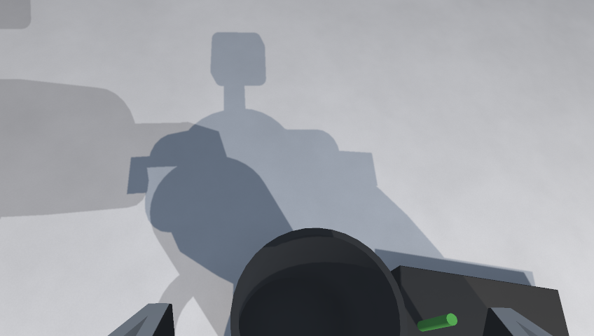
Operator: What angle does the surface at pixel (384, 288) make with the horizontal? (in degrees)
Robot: approximately 90 degrees
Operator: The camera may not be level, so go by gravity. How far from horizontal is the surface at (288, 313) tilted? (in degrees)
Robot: approximately 0 degrees
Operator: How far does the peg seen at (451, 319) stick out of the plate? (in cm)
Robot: approximately 3.4 centimeters
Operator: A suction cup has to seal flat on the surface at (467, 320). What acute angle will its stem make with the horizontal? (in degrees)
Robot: approximately 90 degrees
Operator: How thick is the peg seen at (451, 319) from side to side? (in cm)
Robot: approximately 0.6 centimeters
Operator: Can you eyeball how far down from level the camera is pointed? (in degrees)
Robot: approximately 60 degrees
